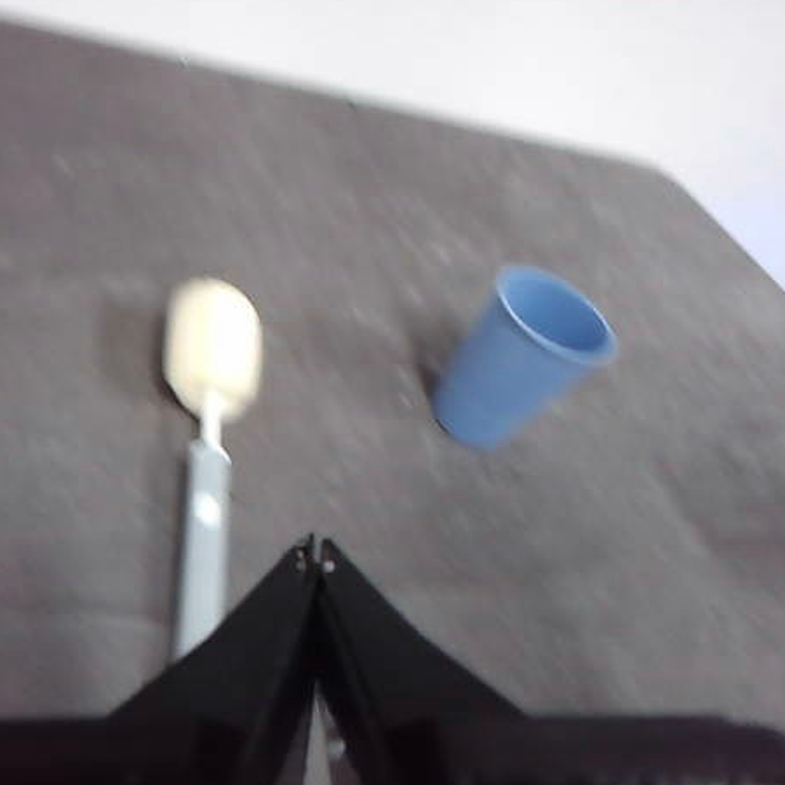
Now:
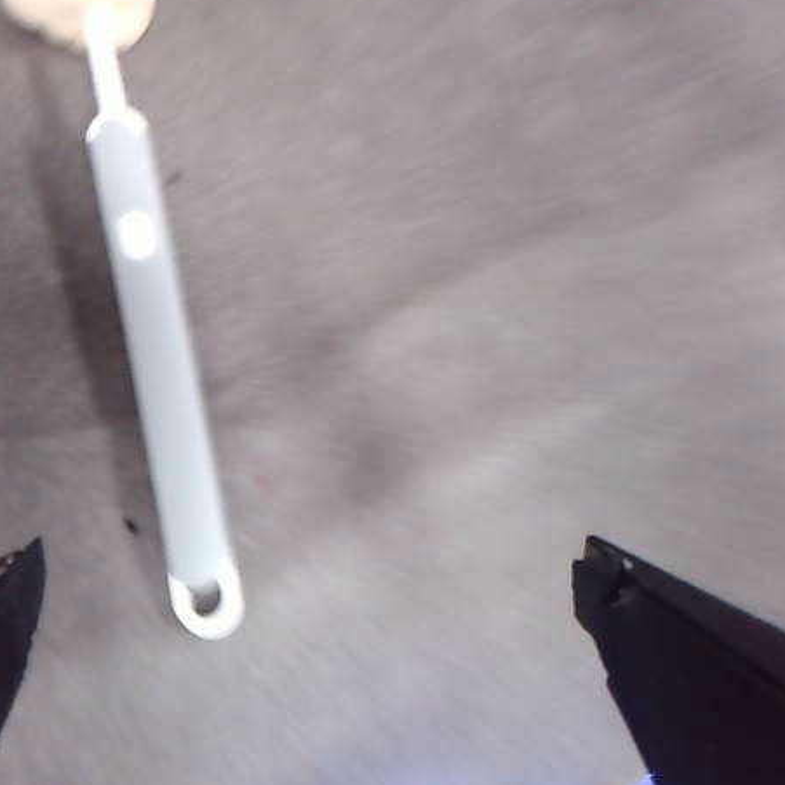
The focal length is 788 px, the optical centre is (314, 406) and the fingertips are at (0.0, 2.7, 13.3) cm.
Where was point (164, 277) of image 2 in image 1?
[216, 540]
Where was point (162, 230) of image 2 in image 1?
[223, 514]
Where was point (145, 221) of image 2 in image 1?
[214, 506]
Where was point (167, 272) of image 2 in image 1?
[219, 540]
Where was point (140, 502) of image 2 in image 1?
[160, 674]
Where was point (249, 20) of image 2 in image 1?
[295, 427]
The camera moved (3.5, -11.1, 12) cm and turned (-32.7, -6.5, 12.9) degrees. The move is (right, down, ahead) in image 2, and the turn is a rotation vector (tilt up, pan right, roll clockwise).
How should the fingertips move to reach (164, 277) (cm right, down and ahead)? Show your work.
Match in image 1: (216, 540)
Lens distortion: small
Corrected for the turn = (216, 540) rotated by (32.7, 6.5, -12.9) degrees = (285, 85)
Shift in y = 85 - 277 = -192 px
Pixels from centre = 85 - 406 = -321 px
Depth = (focal length * move down - pixels from centre * move ahead) / shift = (788 * (-11.1) - (-321) * 12) / (-192) = (-8746.8 - (-3852)) / (-192) = -4894.8 / (-192) = 25.5 cm
Right of the camera = (x - centre x) * depth / focal length = (164 - 314) * 25.5 / 788 = -4.9 cm
Down from the camera = (y - centre y) * depth / focal length = (277 - 406) * 25.5 / 788 = -4.2 cm
From the fingertips = (right, down, depth) - fingertips = (-4.9, -4.2, 25.5) - (0.0, 2.7, 13.3) = (-4.9, -6.9, 12.2) cm
Between the fingers? no
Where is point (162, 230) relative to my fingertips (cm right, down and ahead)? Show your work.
Match in image 1: (223, 514)
Lens distortion: small
Corrected for the turn = (223, 514) rotated by (32.7, 6.5, -12.9) degrees = (285, 54)
Shift in y = 54 - 230 = -176 px
Pixels from centre = 54 - 406 = -352 px
Depth = (focal length * move down - pixels from centre * move ahead) / shift = (788 * (-11.1) - (-352) * 12) / (-176) = (-8746.8 - (-4224)) / (-176) = -4522.8 / (-176) = 25.7 cm
Right of the camera = (x - centre x) * depth / focal length = (162 - 314) * 25.7 / 788 = -5.0 cm
Down from the camera = (y - centre y) * depth / focal length = (230 - 406) * 25.7 / 788 = -5.7 cm
From the fingertips = (right, down, depth) - fingertips = (-5.0, -5.7, 25.7) - (0.0, 2.7, 13.3) = (-5.0, -8.4, 12.4) cm
Between the fingers? no
